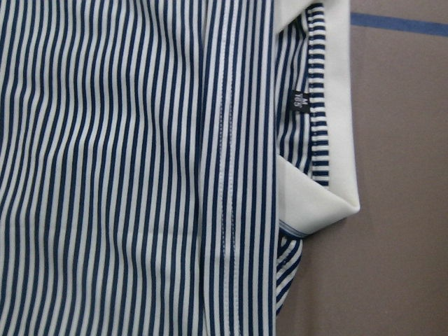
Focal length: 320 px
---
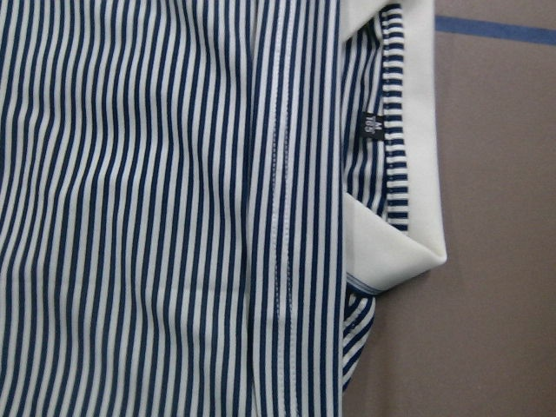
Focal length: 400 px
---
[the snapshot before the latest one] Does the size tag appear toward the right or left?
Right.
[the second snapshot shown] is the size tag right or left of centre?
Right.
